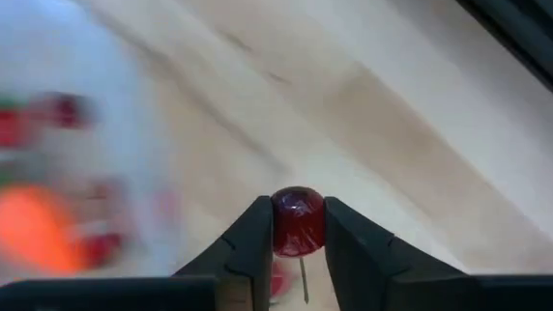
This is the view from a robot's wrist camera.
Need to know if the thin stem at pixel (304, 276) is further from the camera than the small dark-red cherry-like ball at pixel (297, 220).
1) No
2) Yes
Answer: 2
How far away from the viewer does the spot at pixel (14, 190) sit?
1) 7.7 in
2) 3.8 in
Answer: 1
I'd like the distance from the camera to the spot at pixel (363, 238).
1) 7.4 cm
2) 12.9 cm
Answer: 1
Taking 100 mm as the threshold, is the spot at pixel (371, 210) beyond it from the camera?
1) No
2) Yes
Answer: 2
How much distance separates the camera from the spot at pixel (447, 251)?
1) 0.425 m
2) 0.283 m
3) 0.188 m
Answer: 3
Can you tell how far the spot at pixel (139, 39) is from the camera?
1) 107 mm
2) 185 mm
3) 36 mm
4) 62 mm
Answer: 2
